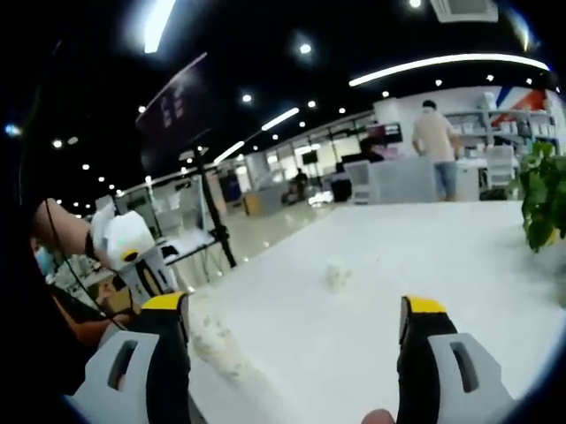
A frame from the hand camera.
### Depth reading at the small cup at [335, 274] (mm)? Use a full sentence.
The estimated depth of the small cup at [335, 274] from the camera is 425mm.

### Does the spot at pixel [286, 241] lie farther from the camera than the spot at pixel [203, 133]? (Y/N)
Y

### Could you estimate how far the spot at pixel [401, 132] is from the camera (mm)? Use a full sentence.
Relative to the camera, the spot at pixel [401, 132] sits at a depth of 2463mm.

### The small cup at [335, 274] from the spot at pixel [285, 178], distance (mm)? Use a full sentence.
Taking depth into account, the small cup at [335, 274] and the spot at pixel [285, 178] are 5613mm apart.

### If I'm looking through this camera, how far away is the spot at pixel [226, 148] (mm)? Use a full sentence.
The camera sees the spot at pixel [226, 148] at a depth of 5388mm.

